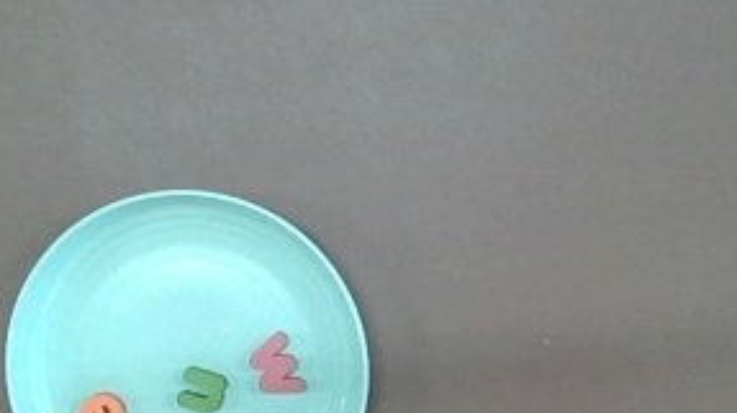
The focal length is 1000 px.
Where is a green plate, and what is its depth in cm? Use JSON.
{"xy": [193, 260], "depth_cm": 55.0}
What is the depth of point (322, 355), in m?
0.55
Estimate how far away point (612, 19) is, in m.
0.53
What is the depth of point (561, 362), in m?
0.56
